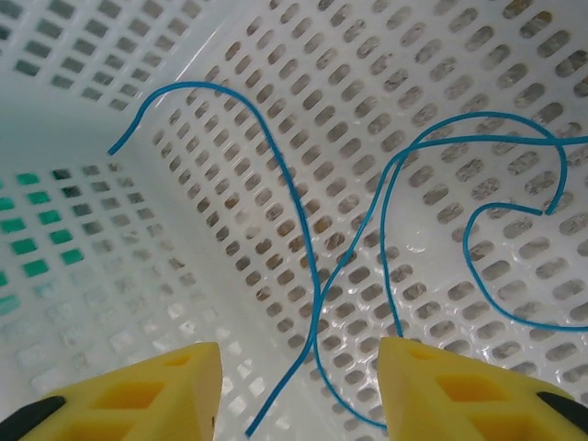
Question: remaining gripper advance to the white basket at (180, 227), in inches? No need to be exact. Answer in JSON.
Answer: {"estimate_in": 4}

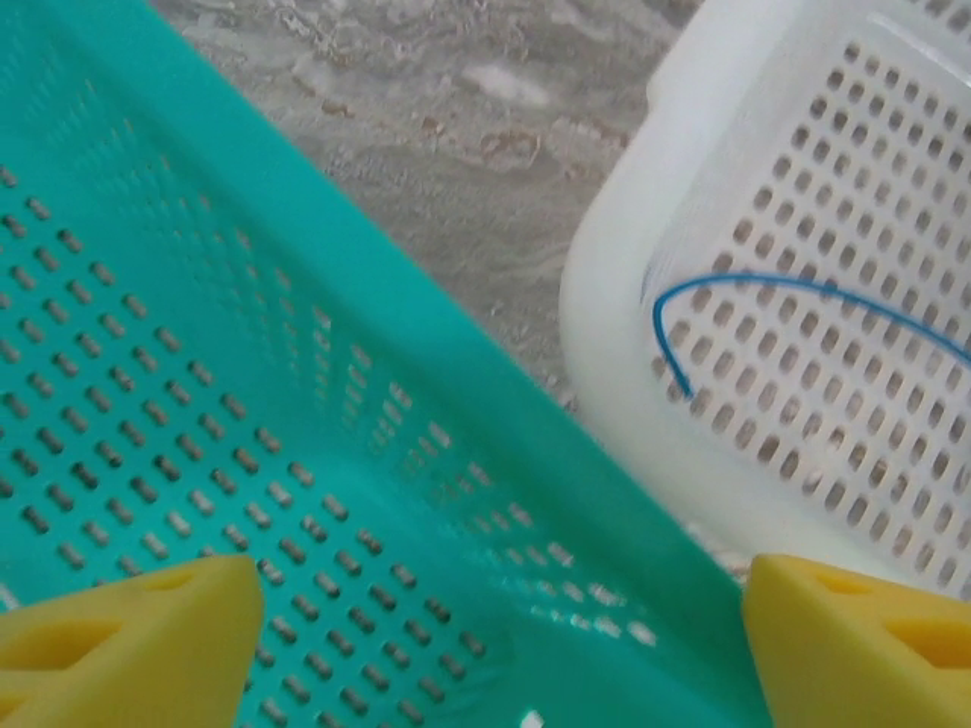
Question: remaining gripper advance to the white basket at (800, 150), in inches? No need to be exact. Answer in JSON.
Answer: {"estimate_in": 7}

